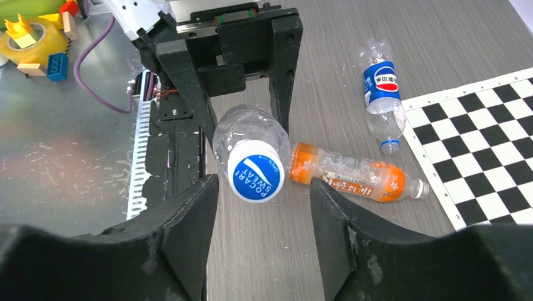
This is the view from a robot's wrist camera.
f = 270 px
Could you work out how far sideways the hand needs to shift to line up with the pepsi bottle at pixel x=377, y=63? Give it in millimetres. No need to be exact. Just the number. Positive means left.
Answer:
-203
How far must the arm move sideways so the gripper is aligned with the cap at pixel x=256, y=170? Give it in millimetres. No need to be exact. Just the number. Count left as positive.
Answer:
3
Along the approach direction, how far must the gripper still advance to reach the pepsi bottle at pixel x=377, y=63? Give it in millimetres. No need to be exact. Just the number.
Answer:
361
